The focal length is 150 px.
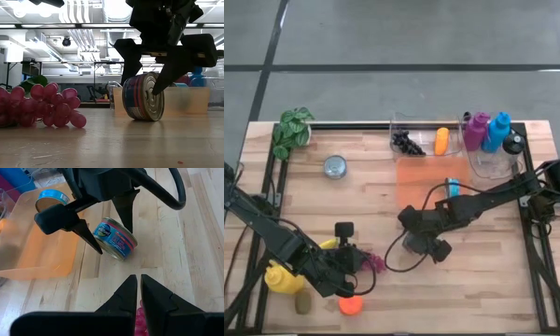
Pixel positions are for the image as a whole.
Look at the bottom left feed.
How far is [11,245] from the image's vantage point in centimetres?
41.1

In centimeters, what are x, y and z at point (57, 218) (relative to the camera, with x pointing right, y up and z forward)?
(-6.9, 4.2, 19.8)

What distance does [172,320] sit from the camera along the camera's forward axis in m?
0.05

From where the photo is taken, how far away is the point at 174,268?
0.886 ft

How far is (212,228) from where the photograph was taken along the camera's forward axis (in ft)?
0.93

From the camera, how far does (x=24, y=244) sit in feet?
1.46

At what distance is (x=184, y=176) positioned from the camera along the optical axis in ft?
1.23

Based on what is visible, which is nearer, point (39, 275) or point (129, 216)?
point (129, 216)

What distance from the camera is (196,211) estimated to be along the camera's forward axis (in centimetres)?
31.3

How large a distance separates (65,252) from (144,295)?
10.50 inches

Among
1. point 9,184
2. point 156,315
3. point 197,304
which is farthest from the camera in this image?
point 9,184

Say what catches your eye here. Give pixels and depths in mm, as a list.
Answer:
- can [116, 239]: 258 mm

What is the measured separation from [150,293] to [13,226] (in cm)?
45.2

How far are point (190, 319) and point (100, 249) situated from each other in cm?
22.8

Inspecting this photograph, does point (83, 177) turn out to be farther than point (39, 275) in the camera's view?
No

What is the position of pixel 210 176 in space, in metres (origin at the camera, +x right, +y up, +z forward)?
(0.241, 0.186, 0.348)

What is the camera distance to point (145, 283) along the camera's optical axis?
87 mm

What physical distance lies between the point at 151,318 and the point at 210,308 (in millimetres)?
202
